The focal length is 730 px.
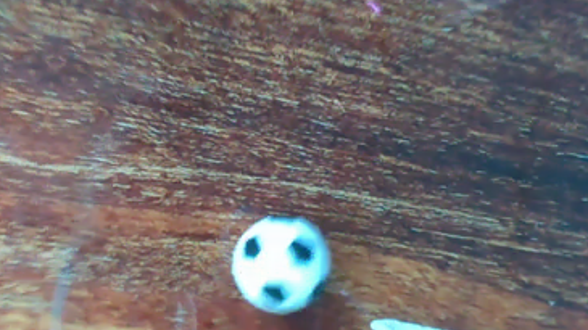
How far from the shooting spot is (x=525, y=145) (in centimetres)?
30.3

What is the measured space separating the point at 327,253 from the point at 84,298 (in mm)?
98

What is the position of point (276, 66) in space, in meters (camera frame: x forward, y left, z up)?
(0.286, 0.007, 0.039)

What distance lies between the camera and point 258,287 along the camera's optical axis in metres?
0.27

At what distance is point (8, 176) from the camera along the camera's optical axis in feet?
0.90

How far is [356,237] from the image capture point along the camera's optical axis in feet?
0.97

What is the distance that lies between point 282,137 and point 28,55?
0.10 meters

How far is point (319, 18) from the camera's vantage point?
0.941 ft

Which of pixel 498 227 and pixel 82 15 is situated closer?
pixel 82 15

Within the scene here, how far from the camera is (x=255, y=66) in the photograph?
0.933 ft

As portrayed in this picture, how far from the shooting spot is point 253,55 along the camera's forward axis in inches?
11.17

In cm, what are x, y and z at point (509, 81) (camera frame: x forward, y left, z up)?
(30.0, -8.7, 3.4)

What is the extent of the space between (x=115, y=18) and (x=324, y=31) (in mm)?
81

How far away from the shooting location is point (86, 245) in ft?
0.92

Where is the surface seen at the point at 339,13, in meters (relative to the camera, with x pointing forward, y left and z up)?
(0.288, -0.018, 0.059)

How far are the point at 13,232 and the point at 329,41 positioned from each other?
14.4 centimetres

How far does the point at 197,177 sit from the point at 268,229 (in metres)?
0.04

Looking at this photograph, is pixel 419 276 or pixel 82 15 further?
pixel 419 276

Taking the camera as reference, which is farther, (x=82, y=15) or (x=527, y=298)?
(x=527, y=298)

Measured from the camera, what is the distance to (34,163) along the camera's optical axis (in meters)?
0.28

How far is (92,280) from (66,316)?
0.02 m
